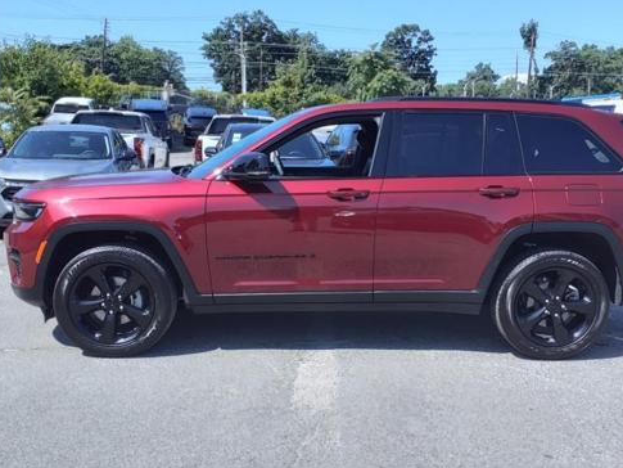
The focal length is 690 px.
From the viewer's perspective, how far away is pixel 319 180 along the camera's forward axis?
4865 mm

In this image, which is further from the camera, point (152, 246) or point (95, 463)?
point (152, 246)

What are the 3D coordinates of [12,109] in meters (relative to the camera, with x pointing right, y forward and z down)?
(-9.22, 21.37, -3.82)

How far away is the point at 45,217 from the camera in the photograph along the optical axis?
16.1ft

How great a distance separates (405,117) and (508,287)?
1.44m

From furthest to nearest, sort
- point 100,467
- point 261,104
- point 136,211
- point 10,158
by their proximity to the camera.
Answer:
point 261,104
point 10,158
point 136,211
point 100,467

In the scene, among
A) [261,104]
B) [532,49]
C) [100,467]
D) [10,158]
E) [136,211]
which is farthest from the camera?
[532,49]

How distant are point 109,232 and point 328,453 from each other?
7.88 feet

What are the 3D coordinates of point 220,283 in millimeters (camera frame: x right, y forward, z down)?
(-651, 4908, 354)

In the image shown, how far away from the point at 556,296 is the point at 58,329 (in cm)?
399

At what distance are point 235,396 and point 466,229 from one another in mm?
1981

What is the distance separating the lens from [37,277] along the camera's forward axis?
16.2 feet

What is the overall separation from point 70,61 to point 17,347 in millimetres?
25442

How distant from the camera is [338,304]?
4.97m

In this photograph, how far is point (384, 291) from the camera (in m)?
4.94

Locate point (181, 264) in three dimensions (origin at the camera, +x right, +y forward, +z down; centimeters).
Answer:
(-92, 487, 21)

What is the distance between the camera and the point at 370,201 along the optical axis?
4.81 metres

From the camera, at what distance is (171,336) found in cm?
549

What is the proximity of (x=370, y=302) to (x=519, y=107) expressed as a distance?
1.82 m

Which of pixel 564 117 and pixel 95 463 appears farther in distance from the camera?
pixel 564 117

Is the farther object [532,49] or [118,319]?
[532,49]

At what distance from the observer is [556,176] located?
4.95 meters

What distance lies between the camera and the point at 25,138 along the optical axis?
1062 cm
